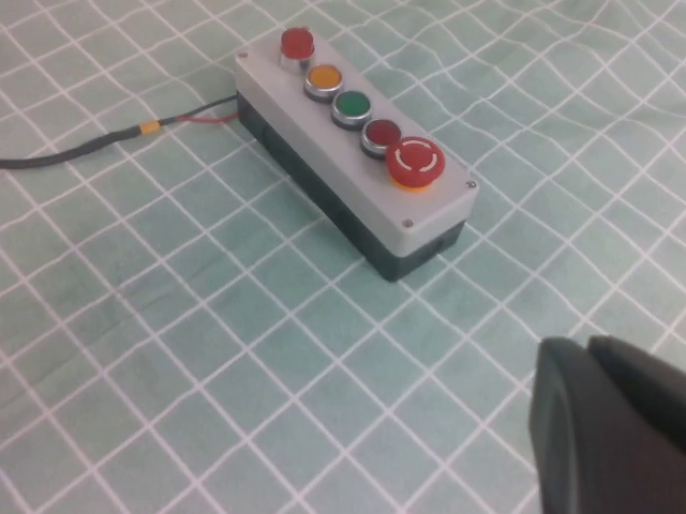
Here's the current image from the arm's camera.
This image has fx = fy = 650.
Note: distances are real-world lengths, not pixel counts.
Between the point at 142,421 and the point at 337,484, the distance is 13 cm.
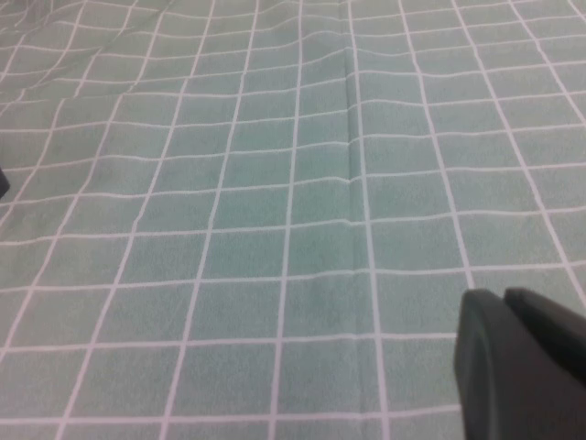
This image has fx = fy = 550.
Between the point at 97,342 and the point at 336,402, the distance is 13 cm.
